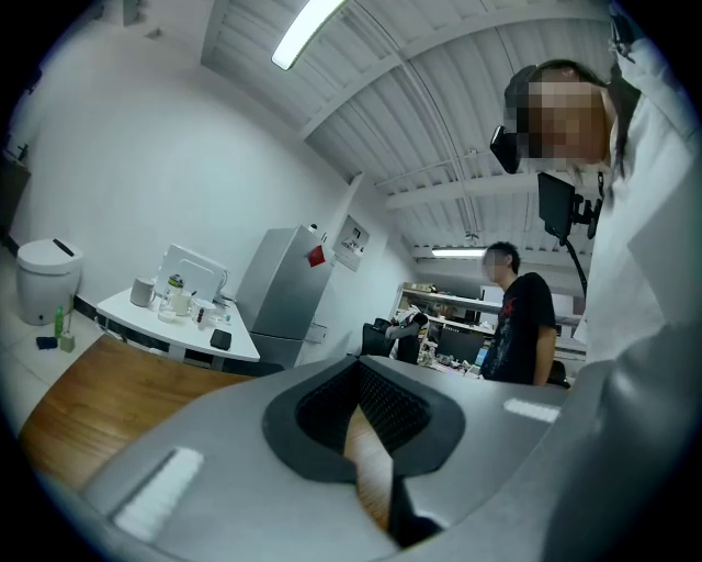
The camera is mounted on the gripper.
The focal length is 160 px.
> What depth does the camera see the surface at (275,229) at in metres? Number only.
1.37
> Distance of the surface at (410,236) from the lens in metres? Number only.
3.43
> Give me the depth of the surface at (294,270). [metres] Number only.
1.19
> Quick check: how far is the surface at (294,270) from the surface at (410,236) in metres? Number only.
2.94
> I'd like to know the distance between the surface at (489,239) and the surface at (275,229). [metres] Number only.
3.26
